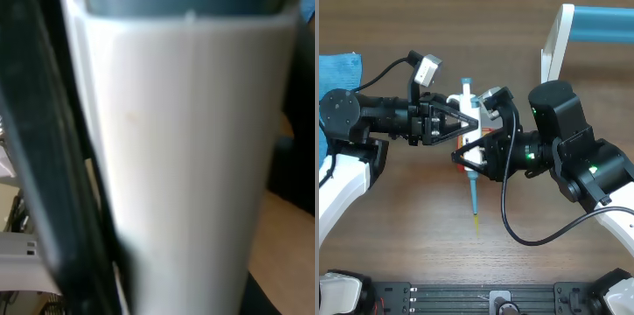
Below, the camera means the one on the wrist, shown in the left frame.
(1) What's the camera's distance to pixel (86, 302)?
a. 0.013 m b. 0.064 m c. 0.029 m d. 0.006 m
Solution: b. 0.064 m
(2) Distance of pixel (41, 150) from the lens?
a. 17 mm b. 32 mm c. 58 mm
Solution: c. 58 mm
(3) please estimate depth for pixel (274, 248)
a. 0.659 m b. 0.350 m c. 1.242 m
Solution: b. 0.350 m
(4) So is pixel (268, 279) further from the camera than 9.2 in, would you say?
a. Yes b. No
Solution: a. Yes
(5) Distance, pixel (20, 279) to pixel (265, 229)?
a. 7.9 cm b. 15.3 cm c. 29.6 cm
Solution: c. 29.6 cm
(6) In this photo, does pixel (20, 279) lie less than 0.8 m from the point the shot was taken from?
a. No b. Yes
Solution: b. Yes
